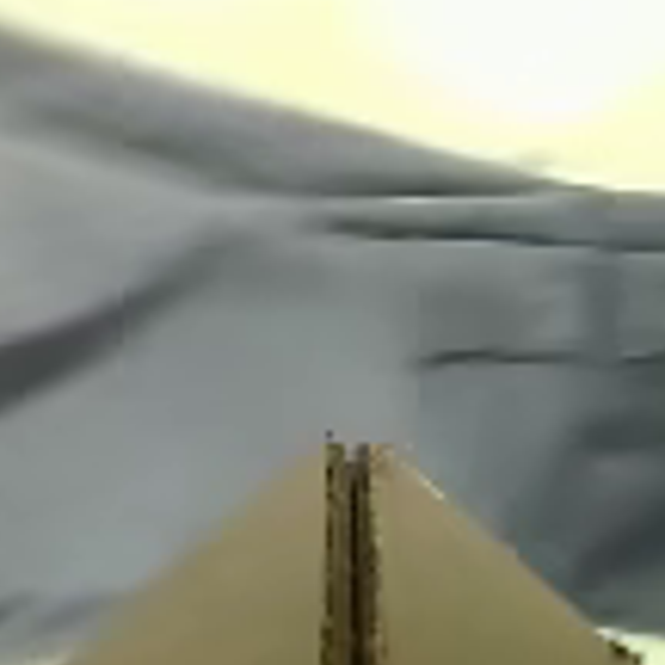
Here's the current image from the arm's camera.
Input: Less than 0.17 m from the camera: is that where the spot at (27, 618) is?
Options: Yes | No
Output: No
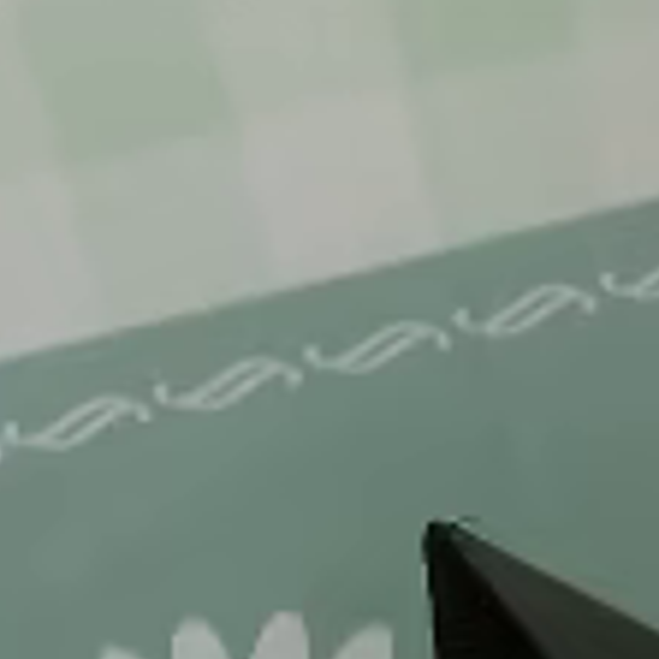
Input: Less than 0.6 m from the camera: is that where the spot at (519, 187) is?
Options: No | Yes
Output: Yes
